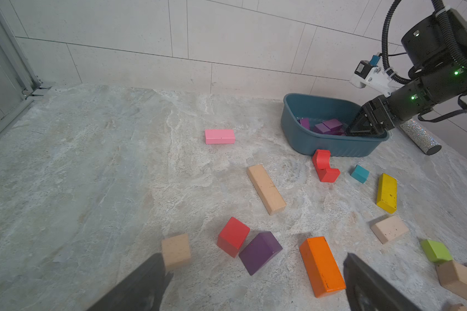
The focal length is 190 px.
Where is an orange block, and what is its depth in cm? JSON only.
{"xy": [327, 282], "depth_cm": 21.7}
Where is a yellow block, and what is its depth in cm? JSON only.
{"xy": [386, 197], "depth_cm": 35.1}
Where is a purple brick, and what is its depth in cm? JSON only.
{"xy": [263, 248], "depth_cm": 22.9}
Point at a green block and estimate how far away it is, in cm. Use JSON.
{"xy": [438, 255], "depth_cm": 28.8}
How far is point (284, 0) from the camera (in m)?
0.444
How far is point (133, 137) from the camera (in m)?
0.345
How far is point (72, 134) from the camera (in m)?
0.323
